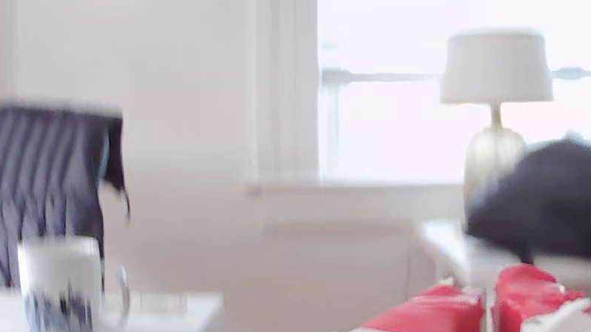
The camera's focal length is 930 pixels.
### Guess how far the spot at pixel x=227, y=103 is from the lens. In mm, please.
Roughly 2064 millimetres from the viewpoint.

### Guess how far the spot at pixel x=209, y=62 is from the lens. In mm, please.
Roughly 2060 millimetres from the viewpoint.

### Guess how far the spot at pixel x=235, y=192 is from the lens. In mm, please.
Roughly 2078 millimetres from the viewpoint.

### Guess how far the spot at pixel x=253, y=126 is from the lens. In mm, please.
Roughly 2063 millimetres from the viewpoint.

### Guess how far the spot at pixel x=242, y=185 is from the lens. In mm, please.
Roughly 2076 millimetres from the viewpoint.

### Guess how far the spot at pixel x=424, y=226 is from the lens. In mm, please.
Roughly 2049 millimetres from the viewpoint.

